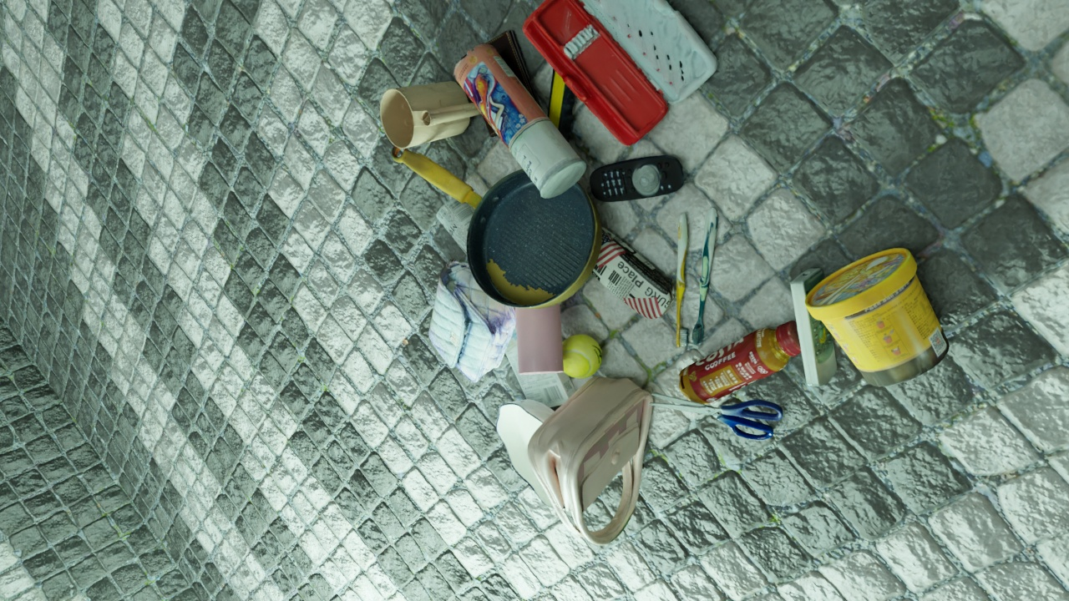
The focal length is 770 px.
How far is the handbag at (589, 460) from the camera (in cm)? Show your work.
Edges: (594, 377), (595, 544)
Actual size parallel to the image plane ≈ 24.1 cm
Size in the image = sqrt((595 - 594)^2 + (544 - 377)^2) = 167 px
Distance = focal length * actual size / size in the image = 770 * 24.1 / 167 = 111.1 cm
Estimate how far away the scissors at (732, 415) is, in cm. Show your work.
Edges: (652, 405), (783, 412)
Actual size parallel to the image plane ≈ 17.3 cm
Size in the image = sqrt((783 - 652)^2 + (412 - 405)^2) = 131 px
Distance = focal length * actual size / size in the image = 770 * 17.3 / 131 = 101.7 cm
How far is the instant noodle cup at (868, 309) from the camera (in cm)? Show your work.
Edges: (850, 263), (899, 382)
Actual size parallel to the image plane ≈ 14.0 cm
Size in the image = sqrt((899 - 850)^2 + (382 - 263)^2) = 129 px
Distance = focal length * actual size / size in the image = 770 * 14.0 / 129 = 83.6 cm
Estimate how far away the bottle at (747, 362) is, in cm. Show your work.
Edges: (681, 389), (798, 335)
Actual size parallel to the image plane ≈ 16.5 cm
Size in the image = sqrt((798 - 681)^2 + (389 - 335)^2) = 129 px
Distance = focal length * actual size / size in the image = 770 * 16.5 / 129 = 98.5 cm
